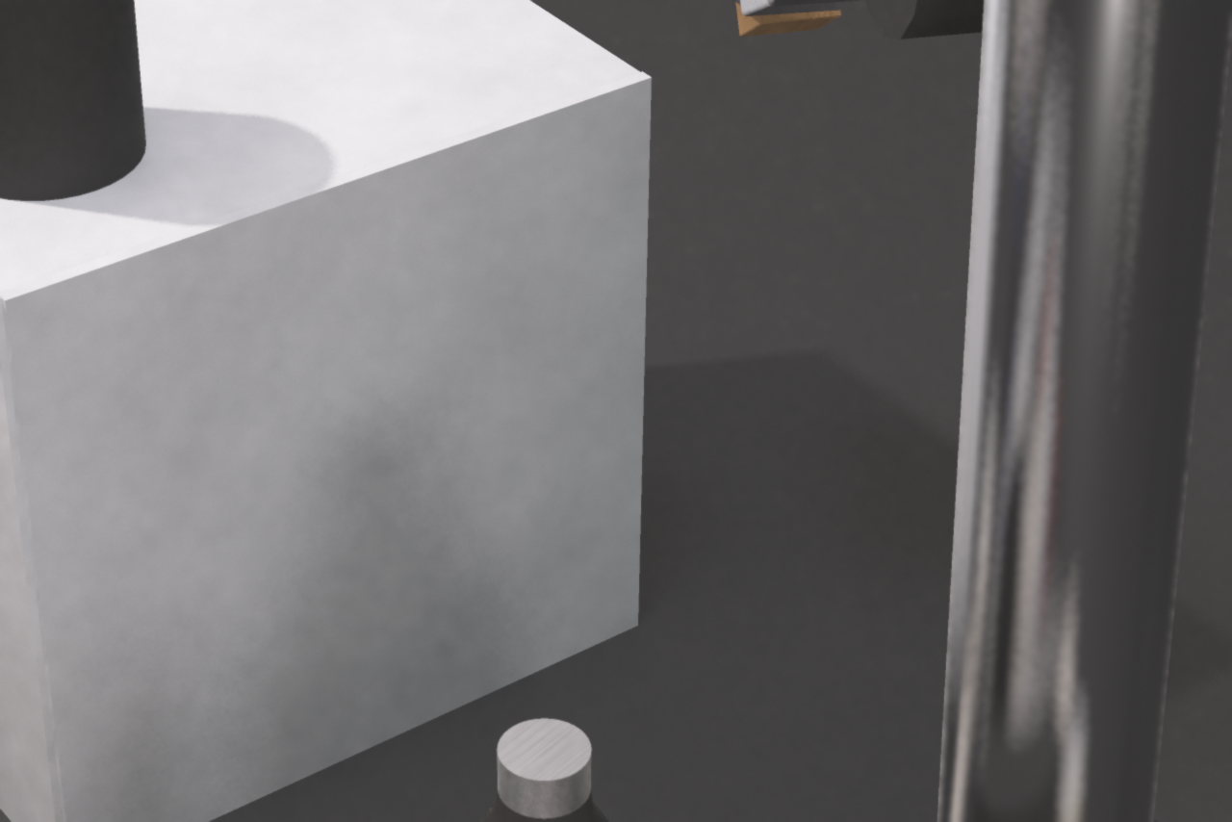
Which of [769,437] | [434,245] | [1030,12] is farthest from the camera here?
[769,437]

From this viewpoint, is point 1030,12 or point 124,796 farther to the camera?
point 124,796

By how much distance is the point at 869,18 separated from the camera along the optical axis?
206.2 cm

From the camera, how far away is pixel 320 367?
51.34 inches

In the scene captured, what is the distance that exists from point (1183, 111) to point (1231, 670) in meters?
0.61

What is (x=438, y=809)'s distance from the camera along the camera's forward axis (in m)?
1.40

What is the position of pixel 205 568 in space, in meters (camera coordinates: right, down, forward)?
(-0.178, 0.068, 1.319)

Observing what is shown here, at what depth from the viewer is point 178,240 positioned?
122.4 centimetres

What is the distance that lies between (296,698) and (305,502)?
107mm

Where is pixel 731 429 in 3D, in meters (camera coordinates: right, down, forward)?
(0.063, 0.010, 1.660)

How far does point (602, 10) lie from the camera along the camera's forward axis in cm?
206.7

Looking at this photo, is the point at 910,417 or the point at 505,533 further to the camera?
the point at 910,417

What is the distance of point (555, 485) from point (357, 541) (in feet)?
0.36

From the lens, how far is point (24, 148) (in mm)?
1234

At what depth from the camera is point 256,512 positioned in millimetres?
1321

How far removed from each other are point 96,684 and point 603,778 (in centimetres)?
25.1

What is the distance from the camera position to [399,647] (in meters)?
1.42

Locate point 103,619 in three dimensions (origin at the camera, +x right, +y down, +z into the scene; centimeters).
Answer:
(-21.8, 8.9, 129.6)

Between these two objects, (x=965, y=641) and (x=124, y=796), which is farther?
(x=124, y=796)

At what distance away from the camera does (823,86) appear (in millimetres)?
1983

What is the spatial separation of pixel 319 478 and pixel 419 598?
10.3cm

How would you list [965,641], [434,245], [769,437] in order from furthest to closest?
[769,437]
[434,245]
[965,641]

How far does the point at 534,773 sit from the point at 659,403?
0.73 m
